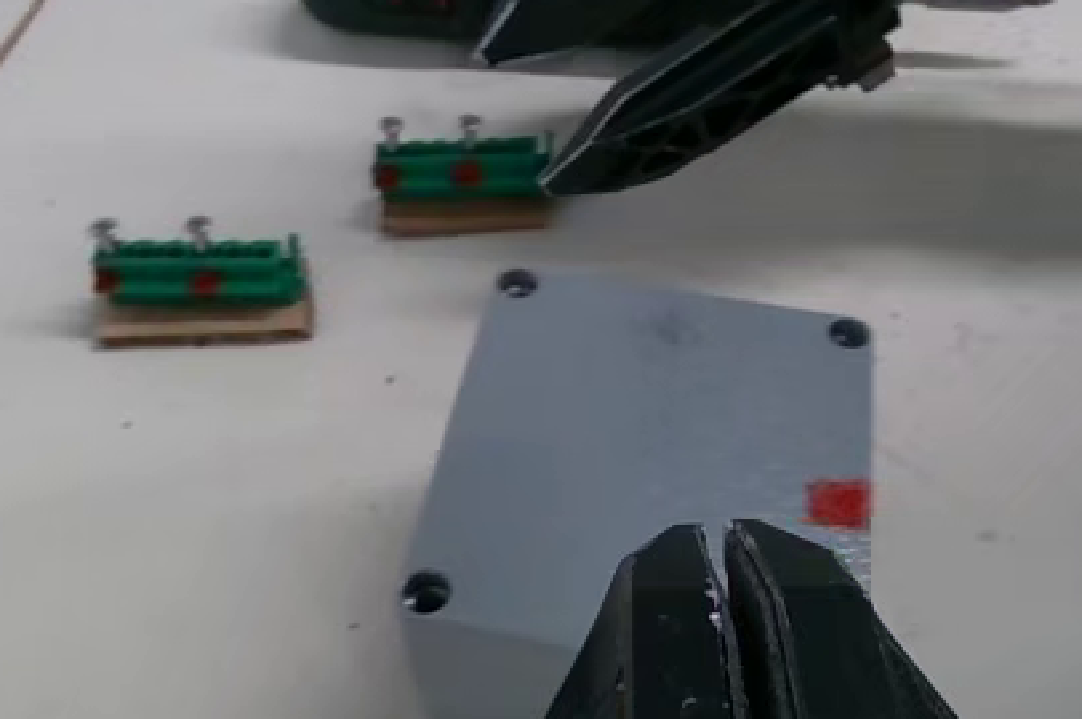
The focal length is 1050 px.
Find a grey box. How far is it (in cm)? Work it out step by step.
Location: (624, 408)
Edges: (421, 515), (866, 526)
Span in the image = sqrt((866 - 421)^2 + (526 - 515)^2) = 445 px
Physical span ≈ 7.0 cm
Distance from the camera = focal length * physical span / span in the image = 1050 * 7.0 / 445 = 16.5 cm
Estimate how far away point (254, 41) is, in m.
0.324
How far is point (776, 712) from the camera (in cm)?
6.9
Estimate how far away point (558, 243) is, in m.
0.275
